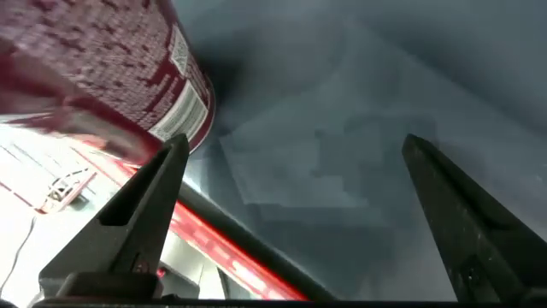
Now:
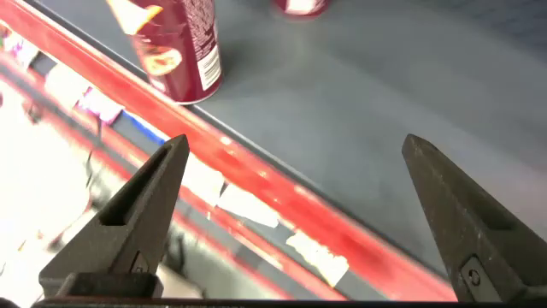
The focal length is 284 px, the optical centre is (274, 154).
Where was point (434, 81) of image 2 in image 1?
[526, 77]
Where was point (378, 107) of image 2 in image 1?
[427, 129]
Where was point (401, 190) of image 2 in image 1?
hidden
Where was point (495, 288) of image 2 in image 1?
on the gripper
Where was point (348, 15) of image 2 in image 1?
out of view
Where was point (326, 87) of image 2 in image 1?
[342, 97]
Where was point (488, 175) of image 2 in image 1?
out of view
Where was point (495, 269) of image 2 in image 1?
on the gripper
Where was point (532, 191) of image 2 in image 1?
out of view
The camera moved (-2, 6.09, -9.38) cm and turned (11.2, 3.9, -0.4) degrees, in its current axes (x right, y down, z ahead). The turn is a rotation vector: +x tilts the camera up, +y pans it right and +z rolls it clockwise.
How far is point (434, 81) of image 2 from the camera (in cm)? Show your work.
Same point in image 1: (526, 77)
Lens distortion: small
Corrected for the turn = (526, 77) rotated by (-11.2, -3.9, 0.4) degrees = (487, 138)
Disparity in y = 138 - 81 = 57 px
Pixels from centre = 138 - 154 = -16 px
Depth = (focal length * move down - pixels from centre * move ahead) / disparity = (284 * 6.09 - (-16) * (-9.38)) / 57 = (1729.56 - 150.08) / 57 = 1579.48 / 57 = 27.7 cm
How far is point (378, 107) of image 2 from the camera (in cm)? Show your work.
Same point in image 1: (427, 129)
Lens distortion: small
Corrected for the turn = (427, 129) rotated by (-11.2, -3.9, 0.4) degrees = (403, 186)
Disparity in y = 186 - 107 = 79 px
Pixels from centre = 186 - 154 = 32 px
Depth = (focal length * move down - pixels from centre * move ahead) / disparity = (284 * 6.09 - 32 * (-9.38)) / 79 = (1729.56 - (-300.16)) / 79 = 2029.72 / 79 = 25.7 cm
